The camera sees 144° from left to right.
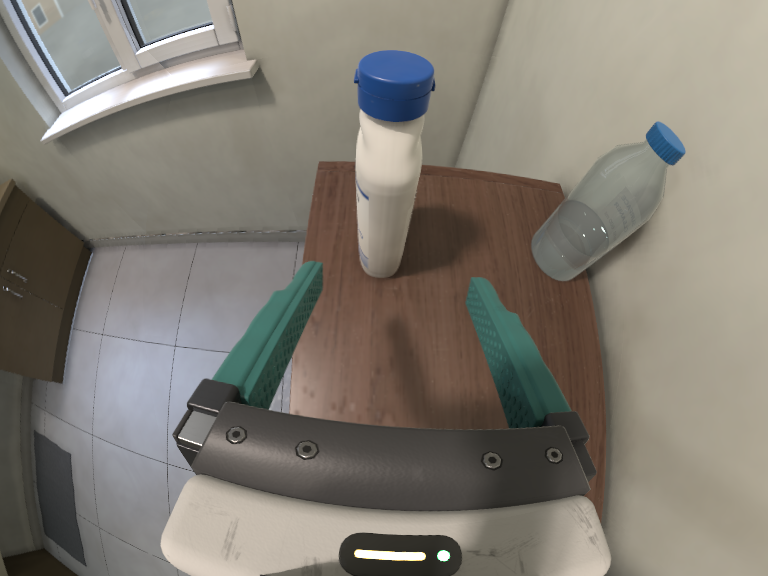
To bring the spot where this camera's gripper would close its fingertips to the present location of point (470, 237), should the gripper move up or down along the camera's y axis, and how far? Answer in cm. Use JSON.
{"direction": "up", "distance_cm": 5.4}

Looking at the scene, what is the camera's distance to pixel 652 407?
0.674 ft

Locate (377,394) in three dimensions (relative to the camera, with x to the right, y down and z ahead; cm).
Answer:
(-0.6, 9.7, 26.7)

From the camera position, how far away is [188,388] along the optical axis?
1.20 m

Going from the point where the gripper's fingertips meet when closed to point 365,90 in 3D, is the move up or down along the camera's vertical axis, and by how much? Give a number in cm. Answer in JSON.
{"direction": "up", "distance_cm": 9.9}

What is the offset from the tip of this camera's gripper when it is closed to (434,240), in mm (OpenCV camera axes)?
(48, -49, 160)

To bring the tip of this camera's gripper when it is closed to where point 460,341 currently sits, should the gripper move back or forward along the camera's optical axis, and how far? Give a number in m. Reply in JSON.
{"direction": "forward", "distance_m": 0.121}

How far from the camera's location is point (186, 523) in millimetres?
32

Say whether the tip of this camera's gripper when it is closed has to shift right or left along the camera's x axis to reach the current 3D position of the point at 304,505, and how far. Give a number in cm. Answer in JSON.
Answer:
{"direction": "left", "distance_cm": 2.0}

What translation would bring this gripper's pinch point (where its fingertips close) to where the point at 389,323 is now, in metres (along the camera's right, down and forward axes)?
(-0.001, 0.037, 0.124)

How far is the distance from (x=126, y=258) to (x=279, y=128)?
4.671 feet

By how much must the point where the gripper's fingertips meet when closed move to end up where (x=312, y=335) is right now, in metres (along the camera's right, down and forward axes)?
(-0.075, 0.048, 0.116)

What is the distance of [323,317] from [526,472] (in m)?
0.26

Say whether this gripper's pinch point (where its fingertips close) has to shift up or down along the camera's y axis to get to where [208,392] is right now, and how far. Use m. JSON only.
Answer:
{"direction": "down", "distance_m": 0.031}

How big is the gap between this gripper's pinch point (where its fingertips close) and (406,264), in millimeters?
150

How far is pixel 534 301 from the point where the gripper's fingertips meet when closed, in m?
0.21

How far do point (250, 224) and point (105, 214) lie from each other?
0.90 meters

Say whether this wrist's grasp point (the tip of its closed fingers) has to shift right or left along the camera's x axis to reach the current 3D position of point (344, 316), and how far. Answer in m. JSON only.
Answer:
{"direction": "left", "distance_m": 0.045}

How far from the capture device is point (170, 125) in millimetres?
743

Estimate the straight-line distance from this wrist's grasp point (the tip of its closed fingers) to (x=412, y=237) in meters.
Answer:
0.17
